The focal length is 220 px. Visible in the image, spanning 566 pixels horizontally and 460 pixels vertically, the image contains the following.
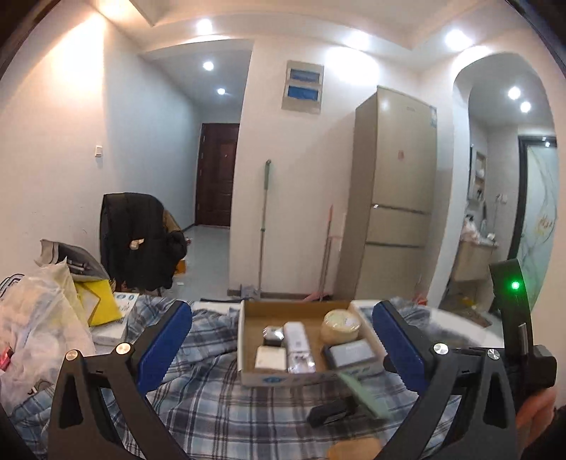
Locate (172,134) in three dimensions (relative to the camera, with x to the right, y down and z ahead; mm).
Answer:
(-1661, -1560, 2690)

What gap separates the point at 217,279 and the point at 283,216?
1008 mm

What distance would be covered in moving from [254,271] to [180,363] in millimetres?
1601

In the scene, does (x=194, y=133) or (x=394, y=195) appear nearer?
(x=394, y=195)

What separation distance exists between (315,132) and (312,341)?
1638 millimetres

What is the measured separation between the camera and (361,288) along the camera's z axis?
1.429 m

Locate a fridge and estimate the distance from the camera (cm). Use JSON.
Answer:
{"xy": [393, 197], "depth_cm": 127.0}

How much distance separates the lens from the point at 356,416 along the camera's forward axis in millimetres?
216

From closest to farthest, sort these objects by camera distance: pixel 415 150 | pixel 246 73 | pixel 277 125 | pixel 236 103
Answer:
pixel 415 150, pixel 277 125, pixel 246 73, pixel 236 103

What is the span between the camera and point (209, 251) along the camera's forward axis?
2984 millimetres

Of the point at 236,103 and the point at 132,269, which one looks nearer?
the point at 132,269

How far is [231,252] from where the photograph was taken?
1.813 meters

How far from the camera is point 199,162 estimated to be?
4028 mm

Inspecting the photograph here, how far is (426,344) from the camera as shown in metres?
0.064

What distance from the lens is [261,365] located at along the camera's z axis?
0.941 ft

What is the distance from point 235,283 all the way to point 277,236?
0.580 metres

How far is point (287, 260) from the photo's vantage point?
1.837m

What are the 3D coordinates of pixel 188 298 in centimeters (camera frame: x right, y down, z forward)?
(-82.8, 52.2, 172.5)
